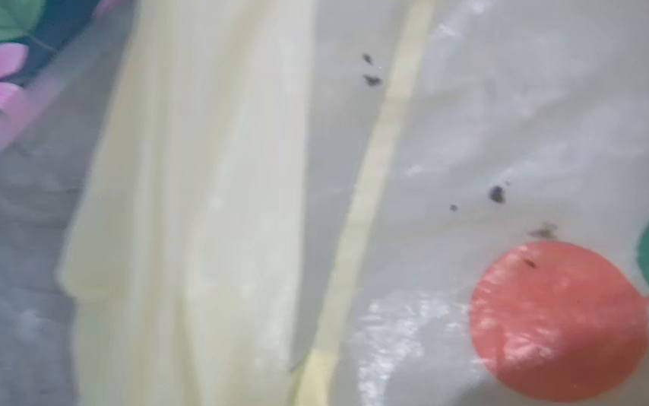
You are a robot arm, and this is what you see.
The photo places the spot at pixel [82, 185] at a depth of 21.2 centimeters.
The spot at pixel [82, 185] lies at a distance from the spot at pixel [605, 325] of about 19.7 centimeters.
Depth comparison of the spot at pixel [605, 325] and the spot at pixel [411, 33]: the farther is the spot at pixel [411, 33].
